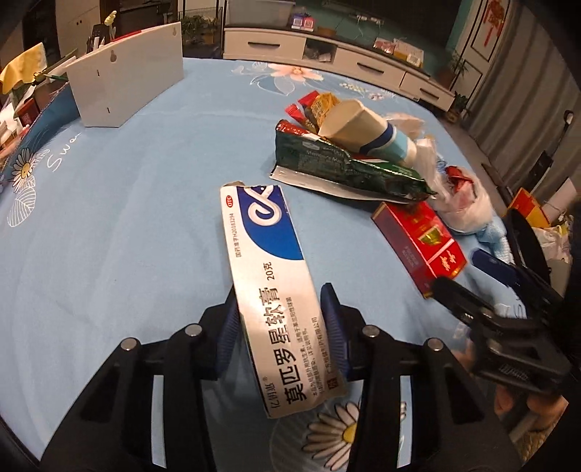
est. distance the surface at (358, 93) to the surface at (251, 187): 36.2 centimetres.
the surface at (251, 187) depth from viewpoint: 14.1 centimetres.
more distant of the surface at (449, 285) / the surface at (90, 203): The surface at (90, 203).
3D distance between the surface at (299, 203) and the surface at (90, 203): 20.1 centimetres.
estimated depth of the surface at (358, 93): 35.2 centimetres.
the surface at (299, 203) z-depth: 18.4 centimetres.
the surface at (262, 241) observed depth: 12.2 centimetres.
